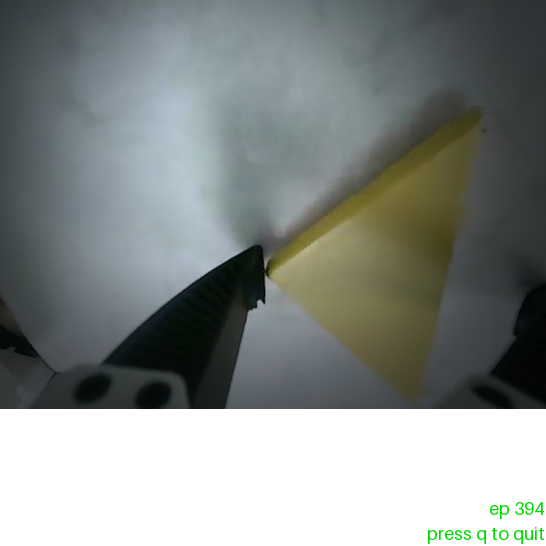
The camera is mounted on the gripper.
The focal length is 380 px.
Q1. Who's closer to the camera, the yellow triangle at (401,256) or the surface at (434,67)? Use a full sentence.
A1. Of the yellow triangle at (401,256) and the surface at (434,67), nearest the camera position is the surface at (434,67).

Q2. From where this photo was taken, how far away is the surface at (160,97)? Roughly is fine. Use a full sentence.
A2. In camera coordinates, the surface at (160,97) has a depth of 10 cm.

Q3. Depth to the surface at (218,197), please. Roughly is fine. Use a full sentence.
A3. From the viewpoint of this photo, the surface at (218,197) is 11 cm away.

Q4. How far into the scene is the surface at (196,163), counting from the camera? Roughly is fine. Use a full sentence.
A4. The picture puts the surface at (196,163) at a depth of 11 cm.

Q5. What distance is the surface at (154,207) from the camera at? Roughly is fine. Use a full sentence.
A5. Seen from the camera, the surface at (154,207) lies at a depth of 12 cm.

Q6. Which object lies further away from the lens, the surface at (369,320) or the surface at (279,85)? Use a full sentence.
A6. Given the surface at (369,320) and the surface at (279,85), the farther one from the lens is the surface at (369,320).

